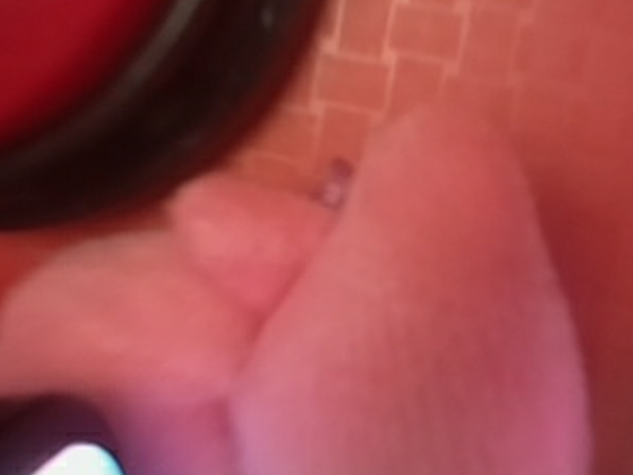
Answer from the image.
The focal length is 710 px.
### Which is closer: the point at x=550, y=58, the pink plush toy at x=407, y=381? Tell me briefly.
Going with the pink plush toy at x=407, y=381.

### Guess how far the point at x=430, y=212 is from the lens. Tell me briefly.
6.5 centimeters, roughly.

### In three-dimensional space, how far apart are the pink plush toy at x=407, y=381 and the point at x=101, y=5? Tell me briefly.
About 4.9 centimeters.

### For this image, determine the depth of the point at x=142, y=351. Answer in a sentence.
That's 7.4 centimeters.

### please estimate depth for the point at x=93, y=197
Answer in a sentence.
It's roughly 9.0 centimeters from the lens.

